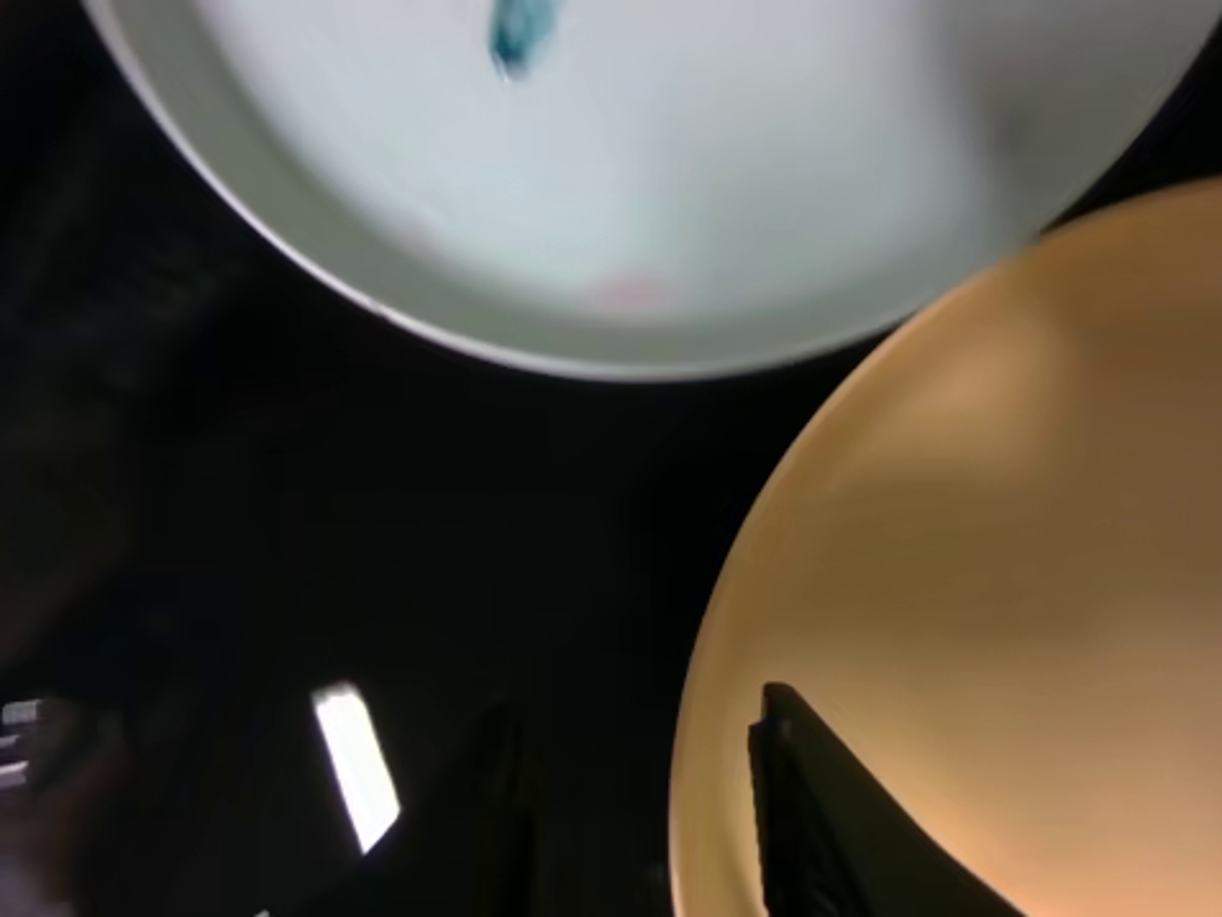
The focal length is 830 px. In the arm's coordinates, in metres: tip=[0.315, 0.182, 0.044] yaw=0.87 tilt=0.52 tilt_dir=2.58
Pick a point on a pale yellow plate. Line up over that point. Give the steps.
Pale yellow plate: at (1087, 575)
Where the gripper would land: (645, 685)
Offset right in the image ≈ 0.072 m
Offset up in the image ≈ 0.020 m
Image right, in the arm's axes = (cos(yaw), sin(yaw)) = (cos(0.87), sin(0.87)) = (0.645, 0.764)
Image up, in the arm's axes = (-sin(yaw), cos(yaw)) = (-0.764, 0.645)
Move = offset right · image right + offset up · image up = 0.072 · (0.645, 0.764) + 0.020 · (-0.764, 0.645) = (0.031, 0.068) m
New position = tip + move = (0.315, 0.182) + (0.031, 0.068) = (0.346, 0.250) m
Length of the move = √(0.031² + 0.068²) = 0.075 m
Already lined up (within 0.02 m)? 0.075 ≥ 0.02, so no
